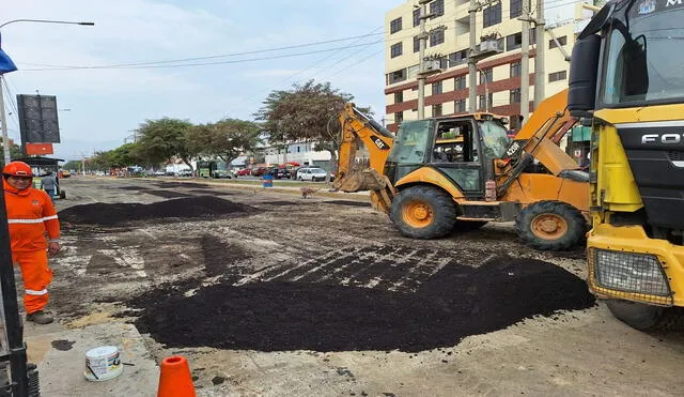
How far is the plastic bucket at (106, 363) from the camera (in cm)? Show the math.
Edge pixels: (84, 364), (123, 364)
Physical size ≈ 28.1 cm
Size in the image = 123 − 84 = 39 px
Focal length ≈ 460 px
Distance = focal length × physical size / size in the image = 460 × 28.1 / 39 = 331.4 cm
